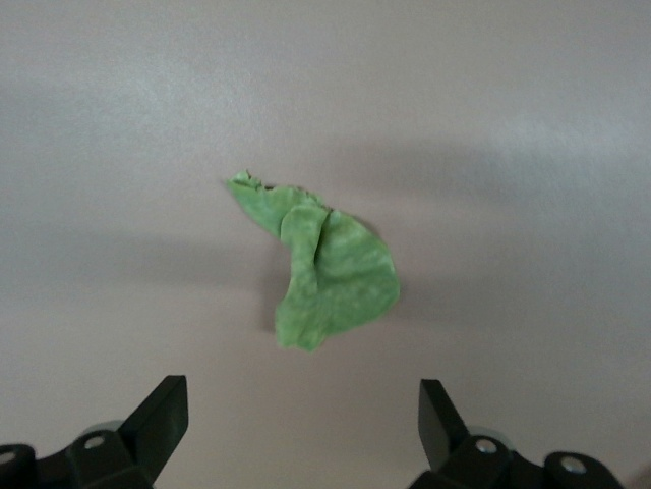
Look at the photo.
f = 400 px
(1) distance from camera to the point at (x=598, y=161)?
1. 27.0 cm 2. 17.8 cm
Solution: 1. 27.0 cm
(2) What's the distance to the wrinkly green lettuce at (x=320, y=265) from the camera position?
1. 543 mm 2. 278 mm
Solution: 2. 278 mm
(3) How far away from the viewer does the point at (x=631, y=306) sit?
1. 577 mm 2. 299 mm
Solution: 2. 299 mm
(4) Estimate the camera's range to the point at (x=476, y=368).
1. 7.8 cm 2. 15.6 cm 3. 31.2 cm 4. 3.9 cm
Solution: 3. 31.2 cm
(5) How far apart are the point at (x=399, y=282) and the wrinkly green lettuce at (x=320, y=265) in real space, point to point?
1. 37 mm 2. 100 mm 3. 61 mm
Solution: 3. 61 mm
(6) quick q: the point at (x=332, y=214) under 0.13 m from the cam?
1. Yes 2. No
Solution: 2. No
